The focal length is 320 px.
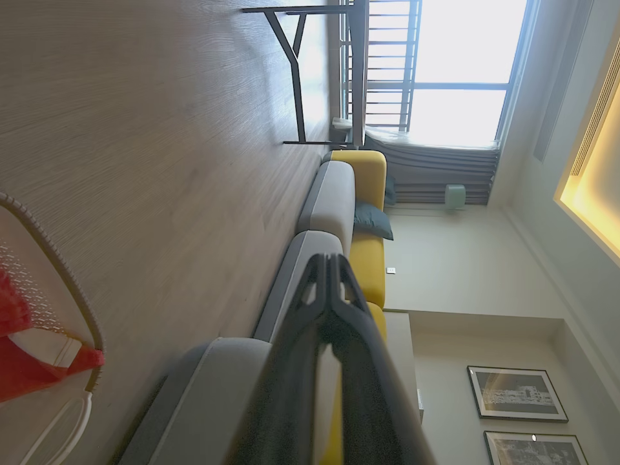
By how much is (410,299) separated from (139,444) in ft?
7.846

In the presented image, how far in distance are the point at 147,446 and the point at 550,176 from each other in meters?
3.774

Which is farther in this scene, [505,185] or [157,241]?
[505,185]

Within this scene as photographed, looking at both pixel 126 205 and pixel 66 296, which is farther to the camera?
pixel 126 205

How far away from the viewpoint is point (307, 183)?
2397 millimetres

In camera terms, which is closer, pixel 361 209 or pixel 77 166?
pixel 77 166

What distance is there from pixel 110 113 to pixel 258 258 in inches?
35.94

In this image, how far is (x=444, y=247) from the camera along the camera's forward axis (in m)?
3.294

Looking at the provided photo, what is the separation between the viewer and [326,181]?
2.497 metres

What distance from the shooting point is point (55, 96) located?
1.720 feet

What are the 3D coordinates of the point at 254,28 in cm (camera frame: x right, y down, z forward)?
(-23.2, -84.6, 129.5)

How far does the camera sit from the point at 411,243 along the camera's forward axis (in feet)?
11.072

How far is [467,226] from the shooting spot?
3.609 meters

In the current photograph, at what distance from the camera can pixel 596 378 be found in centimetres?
208.5

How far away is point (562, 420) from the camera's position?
2.130m

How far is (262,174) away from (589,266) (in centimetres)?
277.9

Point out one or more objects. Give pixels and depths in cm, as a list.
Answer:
- basket [23, 219]: 34.9 cm
- seat [210, 388]: 71.0 cm

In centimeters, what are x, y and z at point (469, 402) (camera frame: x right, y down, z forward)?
(119.5, 128.1, 230.6)
